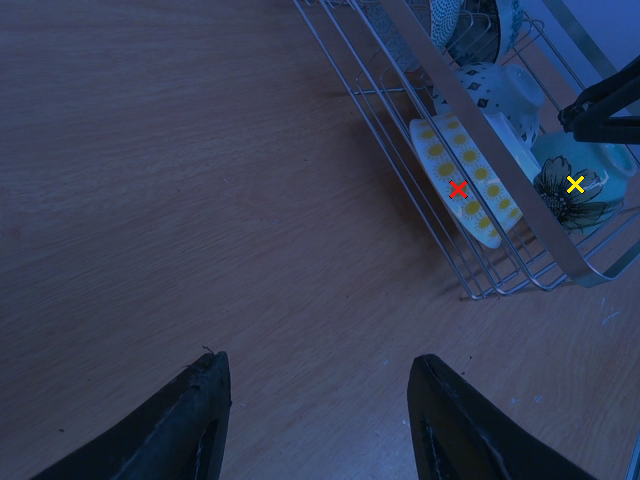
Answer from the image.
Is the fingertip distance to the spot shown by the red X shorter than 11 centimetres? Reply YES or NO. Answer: NO
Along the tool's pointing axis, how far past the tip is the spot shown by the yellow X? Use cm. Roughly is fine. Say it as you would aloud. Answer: twenty-eight centimetres
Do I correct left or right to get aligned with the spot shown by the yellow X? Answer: right
